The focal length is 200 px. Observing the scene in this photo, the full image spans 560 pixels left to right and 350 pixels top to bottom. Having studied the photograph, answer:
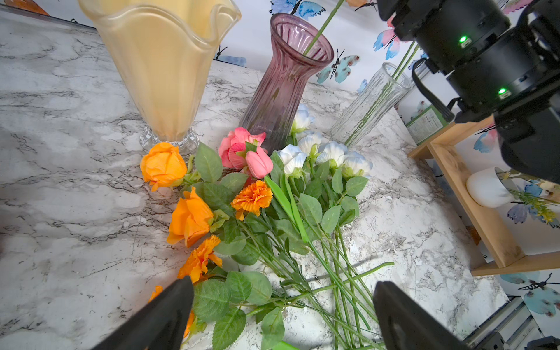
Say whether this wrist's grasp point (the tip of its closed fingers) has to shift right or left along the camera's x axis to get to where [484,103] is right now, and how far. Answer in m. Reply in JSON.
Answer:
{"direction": "right", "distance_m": 0.181}

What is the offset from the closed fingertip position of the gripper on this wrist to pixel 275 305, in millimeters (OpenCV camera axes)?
(-11, 114, 176)

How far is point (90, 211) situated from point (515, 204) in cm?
96.2

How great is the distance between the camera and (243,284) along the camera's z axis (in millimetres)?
243

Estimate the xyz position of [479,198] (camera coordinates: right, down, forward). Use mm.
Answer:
(534, 51, 534)

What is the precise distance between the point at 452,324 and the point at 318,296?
1.076 ft

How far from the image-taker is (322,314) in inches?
12.04

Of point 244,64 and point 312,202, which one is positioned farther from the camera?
point 244,64

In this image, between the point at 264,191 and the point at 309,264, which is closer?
the point at 264,191

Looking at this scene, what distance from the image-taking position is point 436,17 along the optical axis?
0.17m

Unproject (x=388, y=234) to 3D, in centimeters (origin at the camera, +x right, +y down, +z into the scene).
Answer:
(24.8, 12.4, 46.3)

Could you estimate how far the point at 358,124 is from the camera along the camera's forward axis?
479 mm

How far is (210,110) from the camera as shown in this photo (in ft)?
1.39

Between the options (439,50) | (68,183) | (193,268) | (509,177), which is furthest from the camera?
(509,177)

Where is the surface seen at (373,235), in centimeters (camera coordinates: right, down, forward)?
(20.3, 12.0, 44.3)

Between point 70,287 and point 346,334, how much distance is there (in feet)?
1.23

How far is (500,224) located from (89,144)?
3.117 ft

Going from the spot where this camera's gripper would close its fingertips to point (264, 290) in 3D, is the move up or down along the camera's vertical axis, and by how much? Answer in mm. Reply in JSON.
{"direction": "down", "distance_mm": 86}

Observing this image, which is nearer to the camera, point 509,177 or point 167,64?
point 167,64

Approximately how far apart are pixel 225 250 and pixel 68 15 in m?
0.54

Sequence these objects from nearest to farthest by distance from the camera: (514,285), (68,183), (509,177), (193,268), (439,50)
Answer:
1. (439,50)
2. (193,268)
3. (68,183)
4. (509,177)
5. (514,285)

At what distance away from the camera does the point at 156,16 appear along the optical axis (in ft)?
0.50

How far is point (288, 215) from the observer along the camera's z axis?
0.952ft

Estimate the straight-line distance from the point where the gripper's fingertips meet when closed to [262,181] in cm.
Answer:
20.2

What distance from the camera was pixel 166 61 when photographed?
188 millimetres

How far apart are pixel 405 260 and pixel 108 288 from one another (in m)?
0.54

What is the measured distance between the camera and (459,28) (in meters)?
0.17
